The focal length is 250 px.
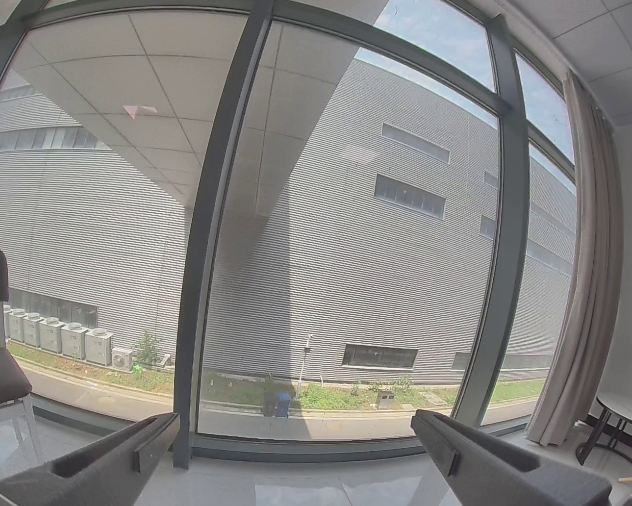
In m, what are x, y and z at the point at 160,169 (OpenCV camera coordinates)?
(-0.597, -0.344, 0.875)

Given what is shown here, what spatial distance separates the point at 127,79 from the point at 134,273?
2.771 ft

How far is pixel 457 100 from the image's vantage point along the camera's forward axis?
49.04 inches

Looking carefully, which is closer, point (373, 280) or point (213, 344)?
point (213, 344)

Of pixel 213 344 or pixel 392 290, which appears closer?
pixel 213 344

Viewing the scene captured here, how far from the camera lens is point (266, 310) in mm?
970

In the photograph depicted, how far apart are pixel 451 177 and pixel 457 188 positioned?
0.210 ft

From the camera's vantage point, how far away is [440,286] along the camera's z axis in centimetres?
117.9

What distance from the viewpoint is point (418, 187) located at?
115.1 centimetres

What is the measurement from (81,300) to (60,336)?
218mm

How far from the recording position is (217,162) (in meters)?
0.78

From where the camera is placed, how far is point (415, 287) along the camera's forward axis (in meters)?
1.14

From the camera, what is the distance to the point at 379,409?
109.9cm

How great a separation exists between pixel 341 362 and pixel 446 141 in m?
1.20

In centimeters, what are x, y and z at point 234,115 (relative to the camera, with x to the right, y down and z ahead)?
(-26.8, -47.9, 80.4)

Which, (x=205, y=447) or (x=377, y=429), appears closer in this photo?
(x=205, y=447)

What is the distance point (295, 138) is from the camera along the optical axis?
100.0 cm

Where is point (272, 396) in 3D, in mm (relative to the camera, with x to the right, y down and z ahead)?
(-179, 611, 969)

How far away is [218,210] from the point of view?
84.3 centimetres

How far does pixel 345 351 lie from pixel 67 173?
56.53 inches

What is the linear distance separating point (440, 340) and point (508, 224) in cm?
74.2
